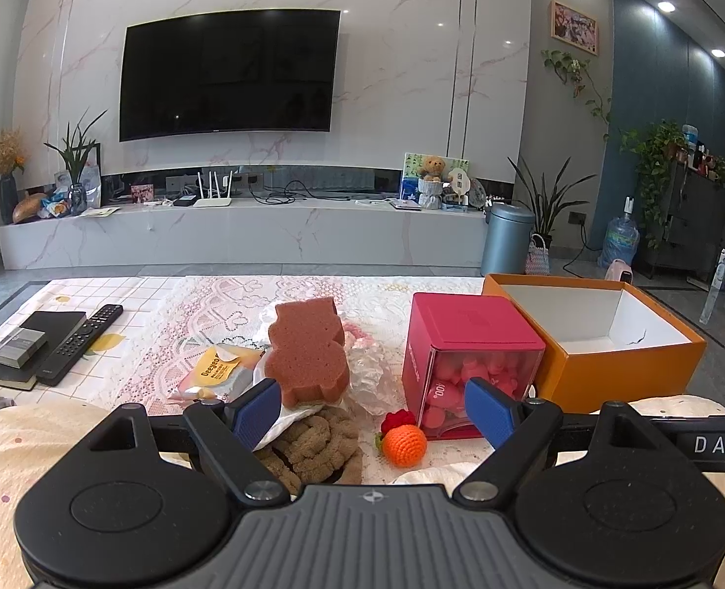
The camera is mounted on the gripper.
the surface at <627, 353>/the surface at <80, 127> farther from lens: the surface at <80, 127>
closer one (the surface at <495, 24>, the surface at <529, 337>): the surface at <529, 337>
distance between the surface at <529, 337> and the surface at <80, 127>: 243.5 cm
distance camera to the surface at <390, 2>: 152.8 cm
